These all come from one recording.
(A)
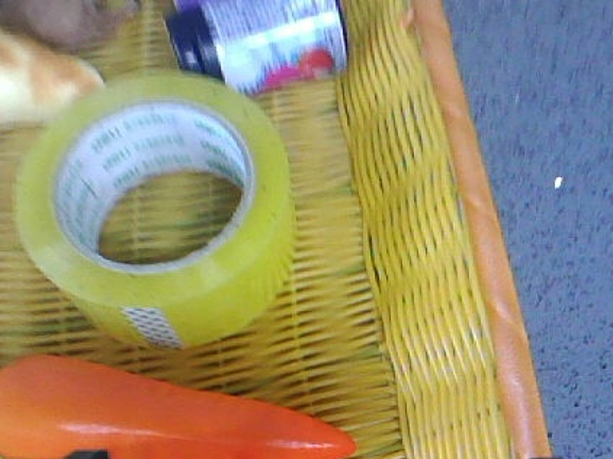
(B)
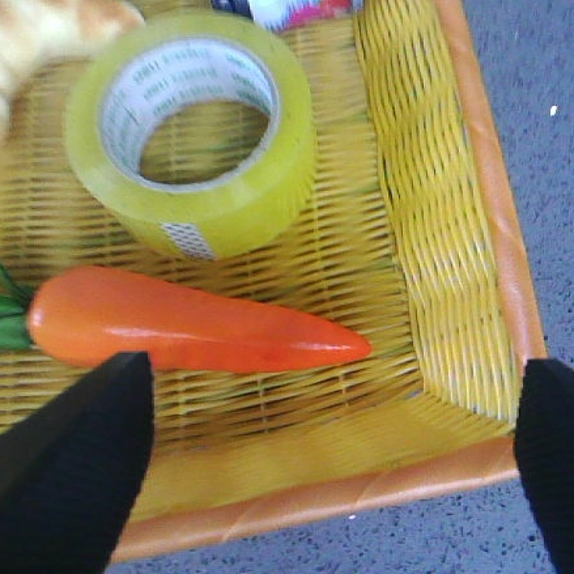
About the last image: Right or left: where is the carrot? Left.
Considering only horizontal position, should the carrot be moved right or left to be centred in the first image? Right.
